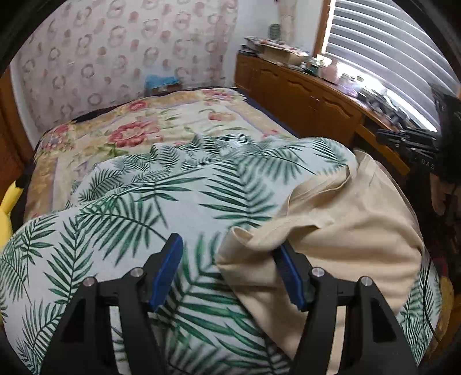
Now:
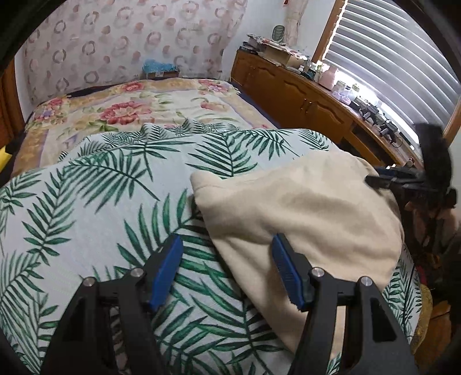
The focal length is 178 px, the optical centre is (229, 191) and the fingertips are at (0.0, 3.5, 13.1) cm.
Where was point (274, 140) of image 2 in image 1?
[288, 160]
